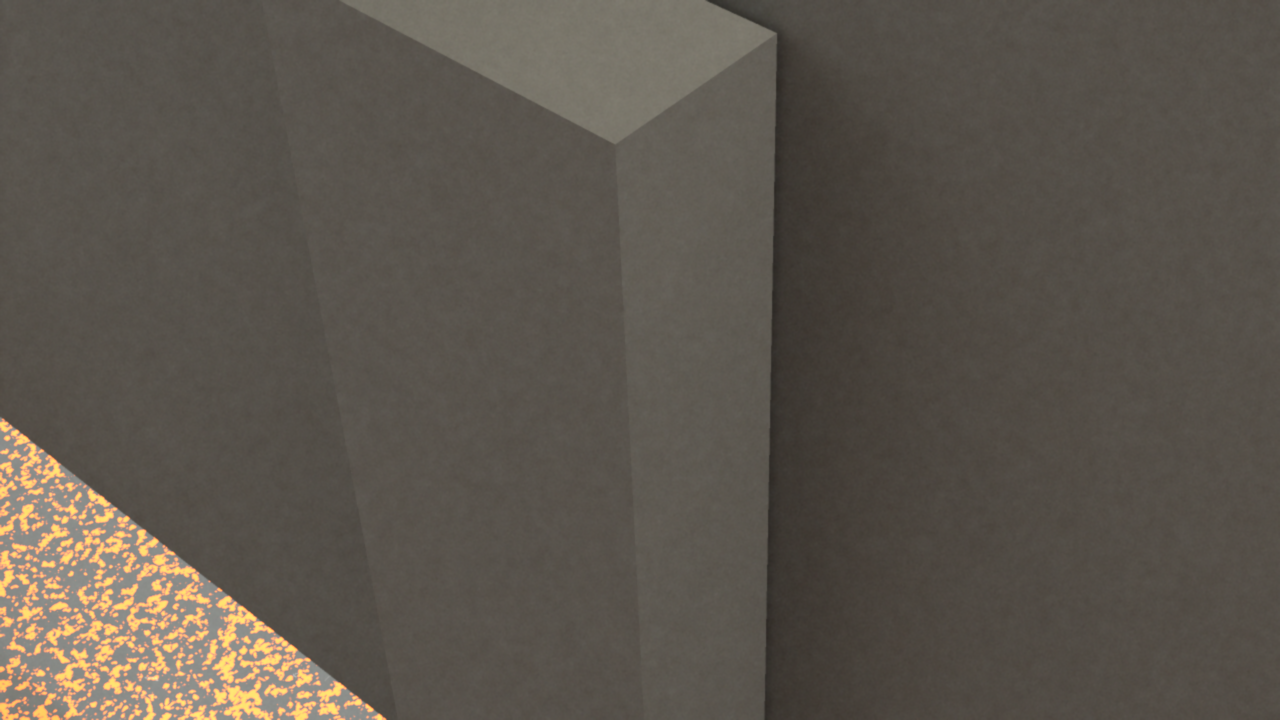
- Compute the norm of the vector from the point at column 856, row 101 to the point at column 473, row 654. Measure in mm.
- 113 mm
- Compute the norm of the vector from the point at column 3, row 33 to the point at column 608, row 75. Measure in mm.
- 182 mm
- Compute the norm of the vector from the point at column 83, row 444 to the point at column 958, row 336. Measure in mm.
- 270 mm
